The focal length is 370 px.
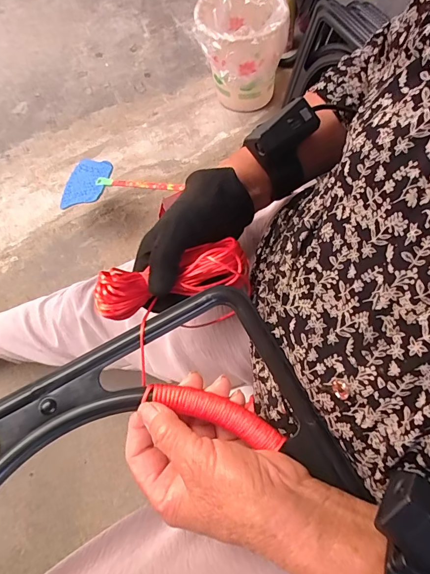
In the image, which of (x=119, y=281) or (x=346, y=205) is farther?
(x=119, y=281)

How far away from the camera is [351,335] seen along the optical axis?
0.223 metres

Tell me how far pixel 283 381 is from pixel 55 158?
1023 mm

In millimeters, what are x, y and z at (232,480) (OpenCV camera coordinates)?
(11, 112, 223)

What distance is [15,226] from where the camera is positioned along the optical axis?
99.9 centimetres

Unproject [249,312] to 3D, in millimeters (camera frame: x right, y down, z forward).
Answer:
(29, 21, 302)

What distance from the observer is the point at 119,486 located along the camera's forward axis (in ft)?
2.491

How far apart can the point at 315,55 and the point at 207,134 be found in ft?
1.183

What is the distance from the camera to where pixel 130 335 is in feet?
0.969

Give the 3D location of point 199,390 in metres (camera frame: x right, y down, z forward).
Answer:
(-0.010, 0.076, 0.285)

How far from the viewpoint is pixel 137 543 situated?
32.2 cm

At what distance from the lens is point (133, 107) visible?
1.106 m

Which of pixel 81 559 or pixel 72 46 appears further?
pixel 72 46

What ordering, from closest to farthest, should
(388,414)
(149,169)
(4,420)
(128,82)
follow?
(388,414) → (4,420) → (149,169) → (128,82)

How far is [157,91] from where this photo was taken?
1108 millimetres

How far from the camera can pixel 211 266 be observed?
31.4 cm

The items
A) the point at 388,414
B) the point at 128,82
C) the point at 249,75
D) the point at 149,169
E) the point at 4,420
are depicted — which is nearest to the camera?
the point at 388,414

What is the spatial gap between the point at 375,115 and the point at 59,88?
4.008ft

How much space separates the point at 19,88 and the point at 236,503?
53.34 inches

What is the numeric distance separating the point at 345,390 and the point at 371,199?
0.380 ft

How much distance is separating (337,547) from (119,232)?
2.788 ft

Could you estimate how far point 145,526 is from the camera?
34.0 cm

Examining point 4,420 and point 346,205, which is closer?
point 346,205
